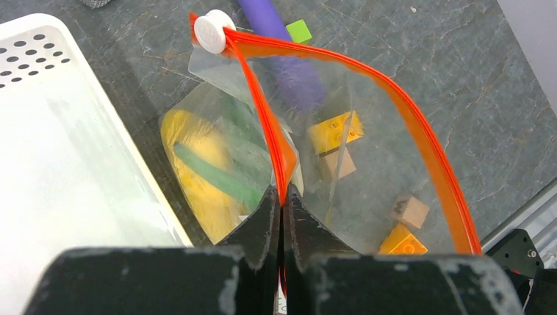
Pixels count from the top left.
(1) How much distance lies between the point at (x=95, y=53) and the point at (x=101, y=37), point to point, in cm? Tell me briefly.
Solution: approx 1.9 centimetres
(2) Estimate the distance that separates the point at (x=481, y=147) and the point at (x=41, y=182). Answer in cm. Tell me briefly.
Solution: Just about 53.8 centimetres.
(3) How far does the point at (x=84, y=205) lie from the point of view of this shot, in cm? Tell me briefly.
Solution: 32.1 centimetres.
